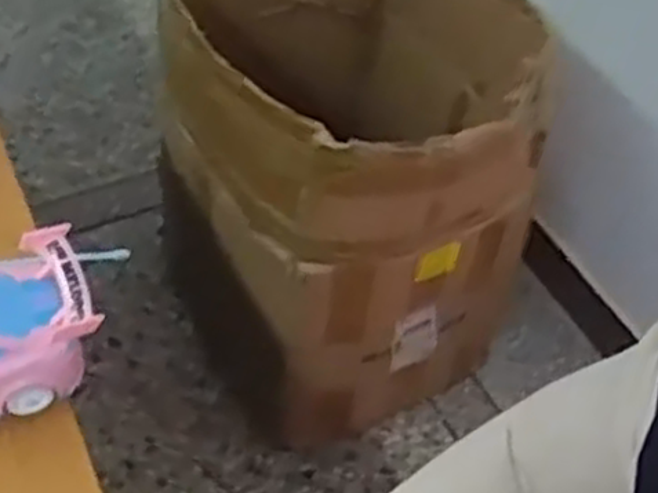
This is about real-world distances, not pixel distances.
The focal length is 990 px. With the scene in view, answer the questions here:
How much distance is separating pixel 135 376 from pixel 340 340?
0.33 metres

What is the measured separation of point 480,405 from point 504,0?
0.55 m

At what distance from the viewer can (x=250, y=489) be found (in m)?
1.30

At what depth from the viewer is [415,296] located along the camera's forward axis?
1.19m

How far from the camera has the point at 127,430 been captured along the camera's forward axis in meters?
1.32

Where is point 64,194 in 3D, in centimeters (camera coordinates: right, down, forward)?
(-38.8, -7.5, 143.3)

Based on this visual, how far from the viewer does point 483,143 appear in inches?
39.35

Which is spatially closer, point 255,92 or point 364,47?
point 255,92

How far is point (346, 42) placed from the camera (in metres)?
1.34

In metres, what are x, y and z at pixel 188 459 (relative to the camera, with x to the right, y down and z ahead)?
(-0.189, 0.285, 1.313)

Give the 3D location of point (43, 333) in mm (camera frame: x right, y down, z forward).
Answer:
(-158, 48, 539)

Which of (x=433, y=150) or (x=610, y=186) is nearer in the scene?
(x=433, y=150)

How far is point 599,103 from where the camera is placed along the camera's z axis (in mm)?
1180

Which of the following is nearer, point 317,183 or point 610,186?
point 317,183

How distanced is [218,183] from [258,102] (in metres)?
0.16

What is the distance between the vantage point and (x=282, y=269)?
3.592ft

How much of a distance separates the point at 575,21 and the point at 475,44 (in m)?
0.15

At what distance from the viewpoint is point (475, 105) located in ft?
3.99

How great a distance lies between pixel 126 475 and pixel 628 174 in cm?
74.7

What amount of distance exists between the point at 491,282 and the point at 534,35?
439 mm

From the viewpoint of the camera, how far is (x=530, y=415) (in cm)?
35.8

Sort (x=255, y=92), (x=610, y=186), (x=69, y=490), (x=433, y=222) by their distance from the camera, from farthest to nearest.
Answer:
(x=610, y=186)
(x=433, y=222)
(x=255, y=92)
(x=69, y=490)

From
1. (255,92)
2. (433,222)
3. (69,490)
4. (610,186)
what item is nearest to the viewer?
(69,490)
